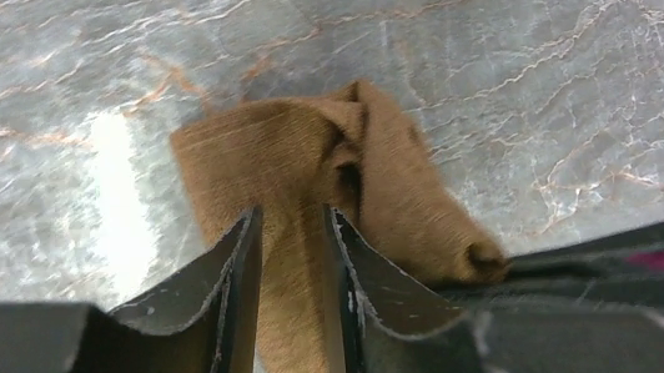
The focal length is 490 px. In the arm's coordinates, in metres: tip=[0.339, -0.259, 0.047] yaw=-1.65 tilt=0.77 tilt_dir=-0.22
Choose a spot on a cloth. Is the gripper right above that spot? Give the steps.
Cloth: at (343, 150)
Where the gripper would land: (286, 210)
Gap right in the image ≈ 0.016 m
Gap up in the image ≈ 0.020 m
Image right, in the arm's axes = (cos(yaw), sin(yaw)) = (cos(-1.65), sin(-1.65)) = (-0.079, -0.997)
Image up, in the arm's axes = (-sin(yaw), cos(yaw)) = (0.997, -0.079)
Move = gap right × image right + gap up × image up = 0.016 × (-0.079, -0.997) + 0.020 × (0.997, -0.079) = (0.019, -0.018) m
New position = tip + move = (0.339, -0.259) + (0.019, -0.018) = (0.358, -0.277) m
Distance to move = √(0.019² + (-0.018)²) = 0.026 m
Lined up (within 0.02 m)? 0.026 ≥ 0.02, so no
